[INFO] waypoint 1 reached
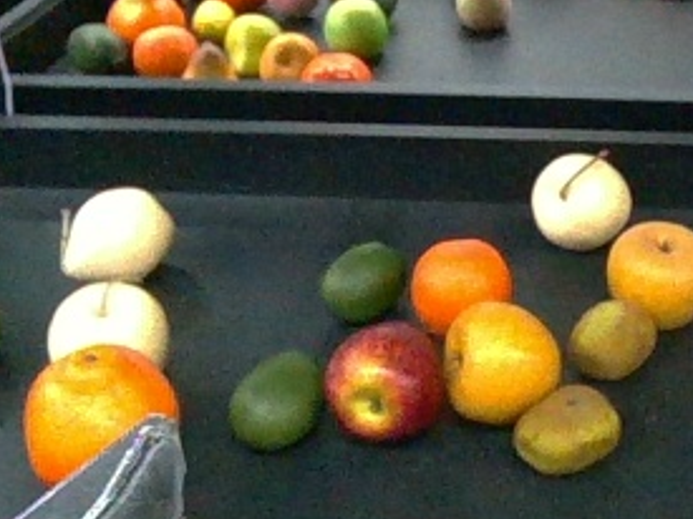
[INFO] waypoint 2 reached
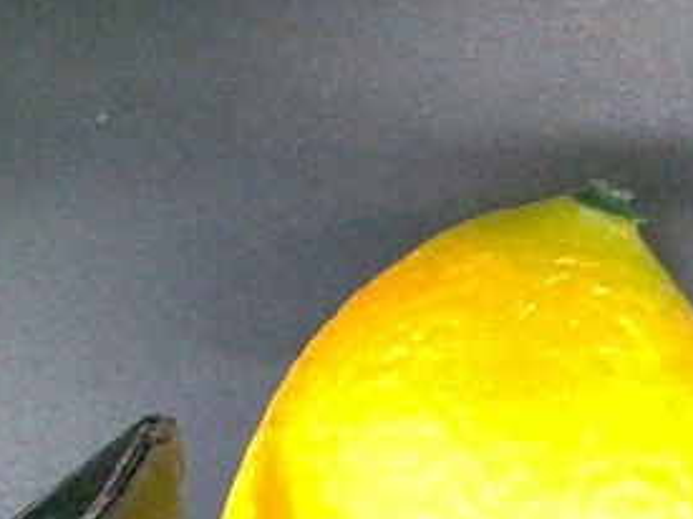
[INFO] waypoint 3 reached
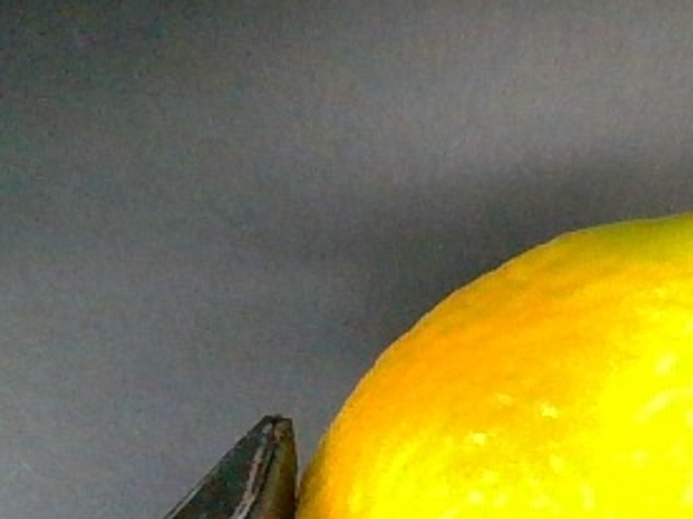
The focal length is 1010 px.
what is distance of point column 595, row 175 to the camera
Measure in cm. 17.7cm
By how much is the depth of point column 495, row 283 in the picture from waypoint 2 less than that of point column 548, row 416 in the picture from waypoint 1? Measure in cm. 55.2cm
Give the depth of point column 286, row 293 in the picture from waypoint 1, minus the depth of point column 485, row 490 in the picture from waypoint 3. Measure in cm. 79.0cm
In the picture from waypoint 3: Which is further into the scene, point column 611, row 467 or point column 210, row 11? point column 210, row 11
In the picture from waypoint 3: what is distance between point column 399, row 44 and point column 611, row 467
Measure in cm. 12.0cm
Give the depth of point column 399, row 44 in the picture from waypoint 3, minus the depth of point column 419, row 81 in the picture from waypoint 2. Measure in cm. 3.9cm
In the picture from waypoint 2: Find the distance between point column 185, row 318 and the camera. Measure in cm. 15.9cm
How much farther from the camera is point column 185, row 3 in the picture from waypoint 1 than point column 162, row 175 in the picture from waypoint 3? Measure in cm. 127.5cm
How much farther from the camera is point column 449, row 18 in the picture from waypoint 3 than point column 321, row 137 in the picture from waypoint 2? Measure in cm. 3.1cm
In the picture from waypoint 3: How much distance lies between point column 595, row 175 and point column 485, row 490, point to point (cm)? 11.0cm
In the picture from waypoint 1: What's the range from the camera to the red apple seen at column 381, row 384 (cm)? 66.6cm
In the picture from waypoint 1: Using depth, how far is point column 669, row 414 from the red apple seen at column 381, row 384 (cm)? 21.1cm
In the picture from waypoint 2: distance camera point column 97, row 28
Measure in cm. 15.5cm
